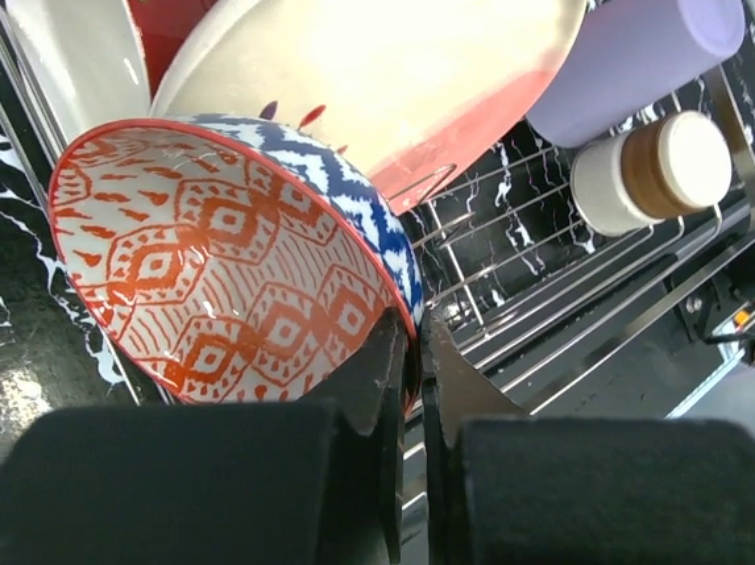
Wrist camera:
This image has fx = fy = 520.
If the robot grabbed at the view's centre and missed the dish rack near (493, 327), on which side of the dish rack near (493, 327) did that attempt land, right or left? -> Left.
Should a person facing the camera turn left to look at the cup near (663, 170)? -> Yes.
